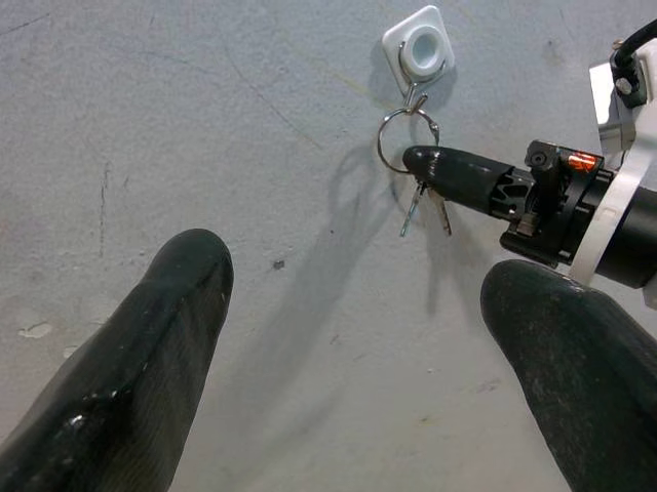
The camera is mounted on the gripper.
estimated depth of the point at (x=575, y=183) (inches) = 8.3
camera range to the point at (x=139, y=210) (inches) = 9.5
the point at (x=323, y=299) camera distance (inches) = 12.2
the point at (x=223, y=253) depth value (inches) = 3.8
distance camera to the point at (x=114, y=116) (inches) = 8.6
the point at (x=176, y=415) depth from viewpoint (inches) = 2.8
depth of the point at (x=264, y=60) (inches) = 9.2
